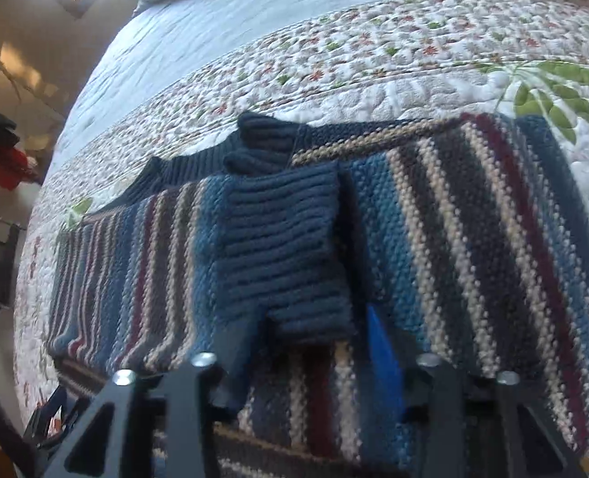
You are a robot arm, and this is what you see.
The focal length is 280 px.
1. What's the range from the camera to the spot at pixel [145, 37]? A rough figure will do.
58 centimetres
2. Say whether the spot at pixel [259, 226] is located less than 19 centimetres from the camera that shot this.
yes
3. The spot at pixel [362, 161] — depth? A rough figure will do.
14 centimetres
4. What's the z-distance of the spot at pixel [320, 21] from the camera? A rough figure will do.
24 centimetres
